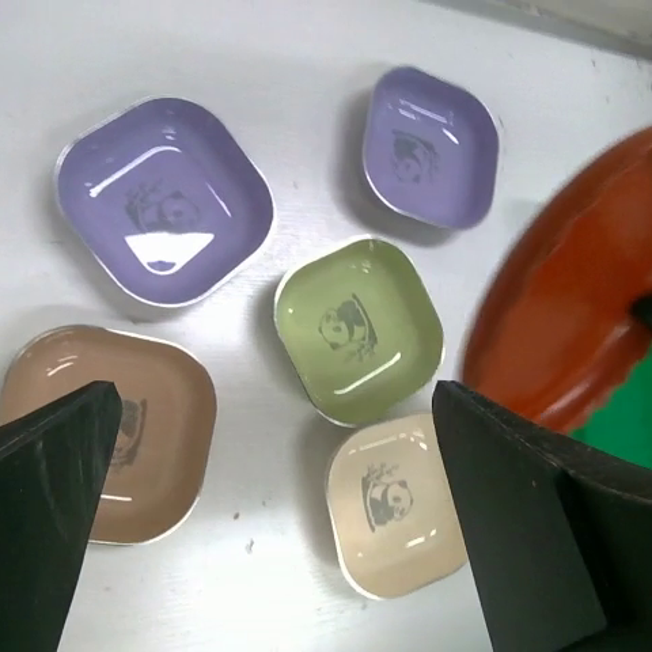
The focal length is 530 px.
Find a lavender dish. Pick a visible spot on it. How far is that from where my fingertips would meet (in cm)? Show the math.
Where the fingertips would meet: pixel (273, 391), depth ≈ 14.9 cm
Lavender dish: pixel (159, 190), depth ≈ 42.0 cm
Ahead = object depth - fingertip depth = 42.0 - 14.9 = 27.1 cm
Right of the fingertips ≈ -10.1 cm
Down from the fingertips ≈ -12.9 cm
Total distance = √(ahead² + right² + down²) = √(27.1² + (-10.1)² + (-12.9)²) = 31.7 cm
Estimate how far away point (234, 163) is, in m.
0.425
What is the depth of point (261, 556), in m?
0.429
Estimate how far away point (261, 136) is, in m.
0.460
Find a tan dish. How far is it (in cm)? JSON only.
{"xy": [165, 387], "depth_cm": 40.9}
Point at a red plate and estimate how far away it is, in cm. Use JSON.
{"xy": [630, 231], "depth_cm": 25.5}
